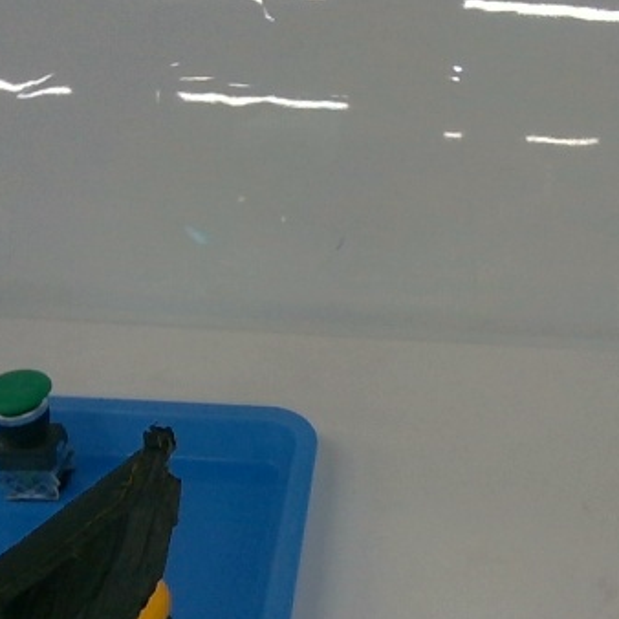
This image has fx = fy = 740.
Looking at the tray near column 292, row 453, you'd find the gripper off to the right in this shot.
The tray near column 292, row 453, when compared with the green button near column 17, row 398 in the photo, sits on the right.
